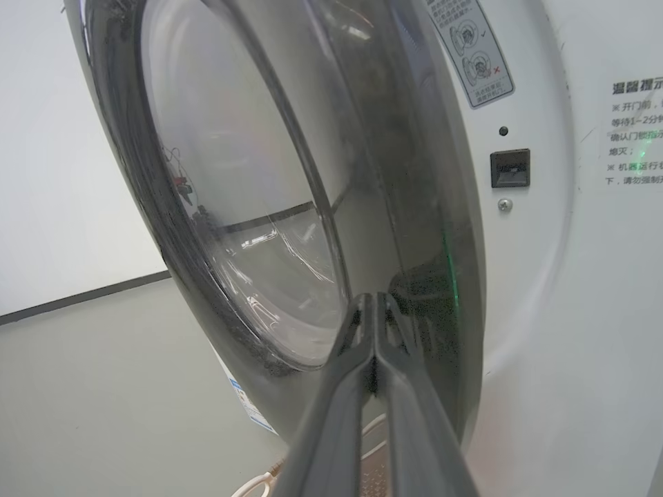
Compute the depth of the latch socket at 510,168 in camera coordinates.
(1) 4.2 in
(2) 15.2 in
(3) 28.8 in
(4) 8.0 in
(4) 8.0 in
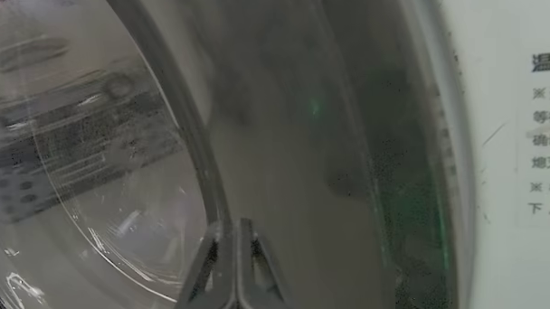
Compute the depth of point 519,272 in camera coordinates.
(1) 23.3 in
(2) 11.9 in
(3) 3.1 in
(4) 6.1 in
(4) 6.1 in
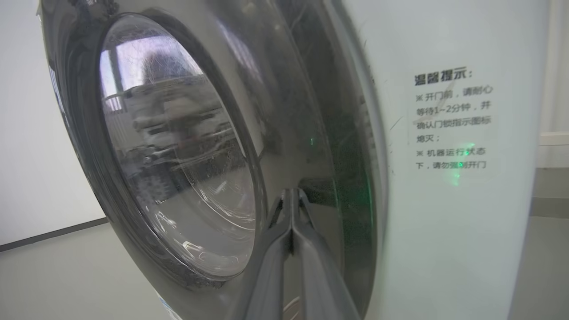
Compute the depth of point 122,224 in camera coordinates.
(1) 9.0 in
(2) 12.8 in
(2) 12.8 in
